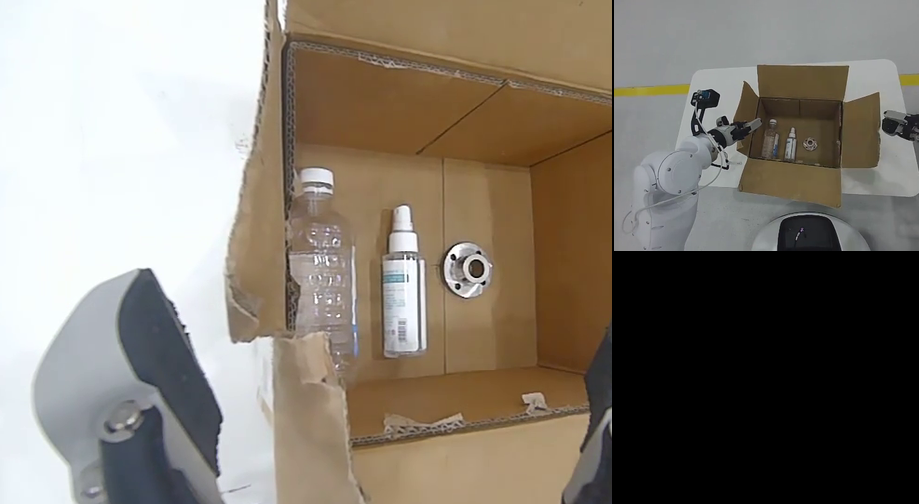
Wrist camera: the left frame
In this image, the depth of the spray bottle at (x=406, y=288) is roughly 391 mm.
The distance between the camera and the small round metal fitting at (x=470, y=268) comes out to 435 mm.
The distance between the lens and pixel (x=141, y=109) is 402 mm.
